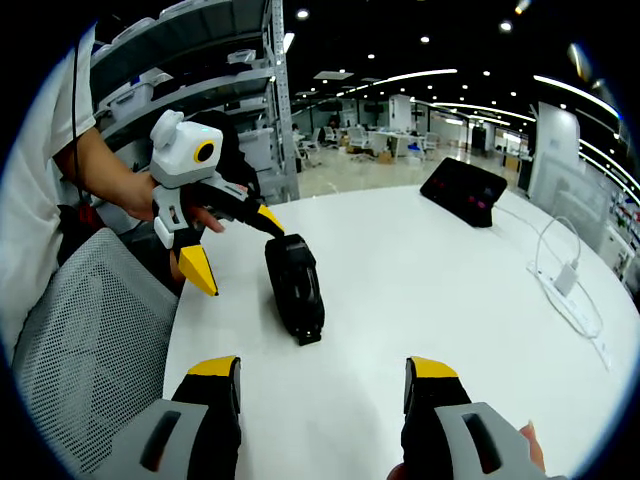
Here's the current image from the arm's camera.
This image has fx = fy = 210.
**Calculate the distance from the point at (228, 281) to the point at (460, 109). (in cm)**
around 645.3 centimeters

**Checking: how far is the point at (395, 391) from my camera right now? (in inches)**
around 5.9 inches

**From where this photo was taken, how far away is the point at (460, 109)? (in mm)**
around 3750 millimeters

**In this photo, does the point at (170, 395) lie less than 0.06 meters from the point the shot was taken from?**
no

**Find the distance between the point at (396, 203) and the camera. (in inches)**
around 18.6 inches

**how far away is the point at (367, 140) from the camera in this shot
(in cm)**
around 398.8 centimeters

